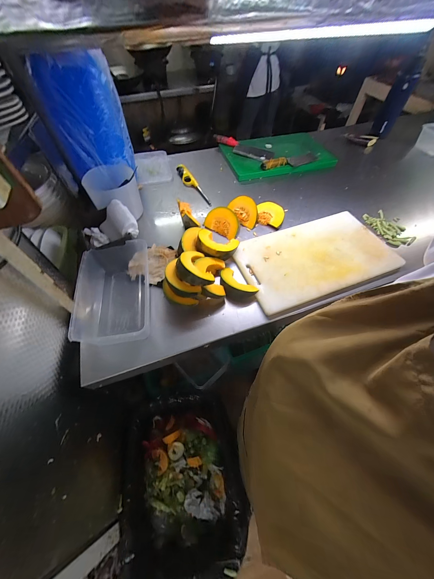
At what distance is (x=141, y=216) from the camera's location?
79.1cm

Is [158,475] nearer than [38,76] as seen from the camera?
No

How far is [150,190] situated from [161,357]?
68.3cm

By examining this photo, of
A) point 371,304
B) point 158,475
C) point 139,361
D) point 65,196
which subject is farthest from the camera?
point 65,196

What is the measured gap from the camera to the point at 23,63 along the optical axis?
0.498 meters

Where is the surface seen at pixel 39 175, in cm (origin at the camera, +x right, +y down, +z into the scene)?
(-69.1, -44.5, 84.4)

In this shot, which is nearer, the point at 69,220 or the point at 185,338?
the point at 185,338

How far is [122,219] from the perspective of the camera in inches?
23.42

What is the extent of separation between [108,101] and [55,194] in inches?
16.97

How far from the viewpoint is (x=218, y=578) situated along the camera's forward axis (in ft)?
1.640

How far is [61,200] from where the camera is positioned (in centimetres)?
87.1

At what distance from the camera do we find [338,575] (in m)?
0.143

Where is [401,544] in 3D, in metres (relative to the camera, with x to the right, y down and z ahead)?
(0.114, 0.157, 0.133)

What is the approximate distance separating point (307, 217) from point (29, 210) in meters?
0.759

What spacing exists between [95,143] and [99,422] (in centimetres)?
83.5

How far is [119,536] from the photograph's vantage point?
1.738 feet

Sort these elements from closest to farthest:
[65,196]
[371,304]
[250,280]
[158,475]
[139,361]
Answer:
[371,304], [139,361], [250,280], [158,475], [65,196]

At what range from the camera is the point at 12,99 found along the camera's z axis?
53.8cm

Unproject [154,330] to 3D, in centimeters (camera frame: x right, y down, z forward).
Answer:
(-14.7, 9.6, 51.2)

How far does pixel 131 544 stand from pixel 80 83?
1154 millimetres

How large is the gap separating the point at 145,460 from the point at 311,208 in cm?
102.5

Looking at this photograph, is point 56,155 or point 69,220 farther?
point 69,220

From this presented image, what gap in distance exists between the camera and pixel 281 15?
0.232 meters
